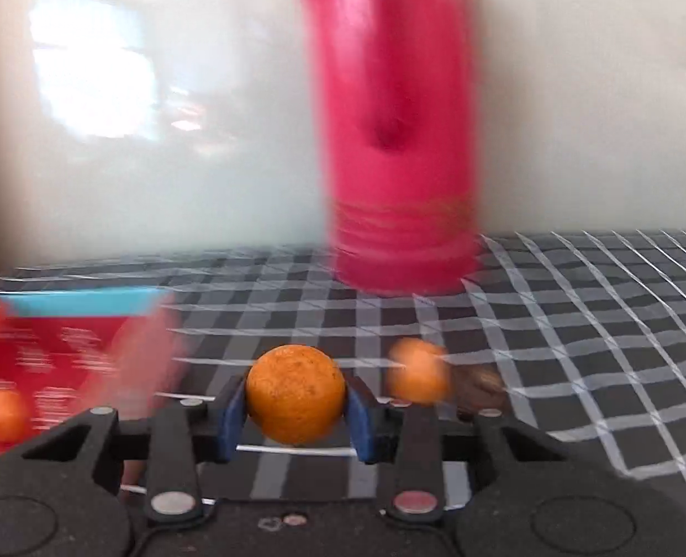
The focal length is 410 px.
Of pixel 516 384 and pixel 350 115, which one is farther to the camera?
pixel 350 115

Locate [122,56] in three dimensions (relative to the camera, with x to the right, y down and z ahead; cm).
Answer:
(-26.0, -27.7, 39.6)

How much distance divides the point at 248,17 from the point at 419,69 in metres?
0.24

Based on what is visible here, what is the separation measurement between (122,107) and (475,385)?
1.588 feet

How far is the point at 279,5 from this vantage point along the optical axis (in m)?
0.38

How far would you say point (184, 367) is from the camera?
269mm

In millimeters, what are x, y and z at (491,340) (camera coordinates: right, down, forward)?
(105, 43, 274)

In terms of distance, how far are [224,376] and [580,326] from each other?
0.26 metres

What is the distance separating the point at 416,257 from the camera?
0.33 m

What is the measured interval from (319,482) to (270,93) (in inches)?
15.41

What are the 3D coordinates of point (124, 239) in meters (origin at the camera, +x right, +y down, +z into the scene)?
(-0.291, -0.054, 0.495)

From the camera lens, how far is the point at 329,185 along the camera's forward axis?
354mm

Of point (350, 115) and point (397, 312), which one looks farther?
point (397, 312)

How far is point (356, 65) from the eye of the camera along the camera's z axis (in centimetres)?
26.4

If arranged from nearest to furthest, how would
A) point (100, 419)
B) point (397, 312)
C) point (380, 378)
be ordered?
point (100, 419) < point (380, 378) < point (397, 312)

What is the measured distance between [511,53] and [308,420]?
1.466ft

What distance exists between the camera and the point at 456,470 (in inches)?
6.60

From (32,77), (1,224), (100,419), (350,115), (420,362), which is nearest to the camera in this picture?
(100,419)

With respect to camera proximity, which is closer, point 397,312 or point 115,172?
point 397,312

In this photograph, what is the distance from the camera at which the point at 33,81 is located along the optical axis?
40.1 centimetres

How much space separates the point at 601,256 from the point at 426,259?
0.716 ft

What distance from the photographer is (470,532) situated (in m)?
0.05

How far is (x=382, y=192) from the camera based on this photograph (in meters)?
0.32
